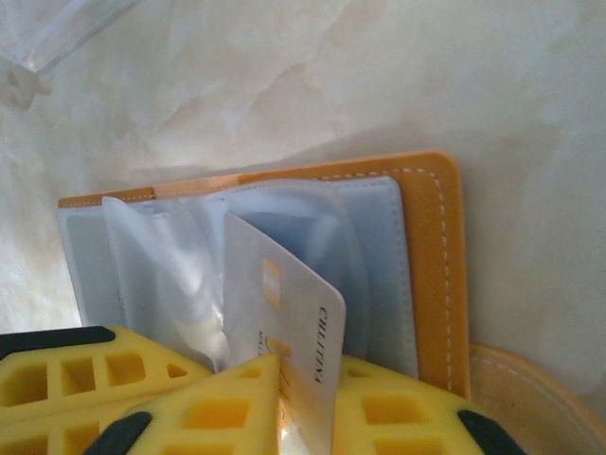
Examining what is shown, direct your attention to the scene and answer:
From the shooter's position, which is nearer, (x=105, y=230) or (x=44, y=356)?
(x=44, y=356)

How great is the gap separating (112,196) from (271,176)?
0.08m

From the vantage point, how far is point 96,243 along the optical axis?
144 mm

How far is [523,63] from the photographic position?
6.3 cm

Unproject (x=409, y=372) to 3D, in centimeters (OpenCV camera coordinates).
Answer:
(2.4, 3.1, 8.2)

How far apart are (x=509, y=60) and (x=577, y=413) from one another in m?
0.07

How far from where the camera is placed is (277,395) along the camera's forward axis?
0.08 metres

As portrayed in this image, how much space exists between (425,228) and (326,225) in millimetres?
22

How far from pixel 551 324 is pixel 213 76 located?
10.0 cm

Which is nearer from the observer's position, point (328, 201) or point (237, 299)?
point (328, 201)

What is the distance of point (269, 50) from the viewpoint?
0.09m

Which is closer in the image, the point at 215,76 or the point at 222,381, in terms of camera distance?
the point at 222,381

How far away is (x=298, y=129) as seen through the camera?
0.09 metres

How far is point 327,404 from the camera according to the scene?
0.08 m

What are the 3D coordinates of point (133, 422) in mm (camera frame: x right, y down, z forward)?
(-28, 31, 61)

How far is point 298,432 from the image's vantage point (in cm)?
8.9

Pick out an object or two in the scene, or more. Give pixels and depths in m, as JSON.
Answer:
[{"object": "orange-tan card holder", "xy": [436, 257], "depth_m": 0.075}, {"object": "silver credit card", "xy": [285, 303], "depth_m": 0.086}]

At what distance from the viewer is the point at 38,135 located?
17.7 cm
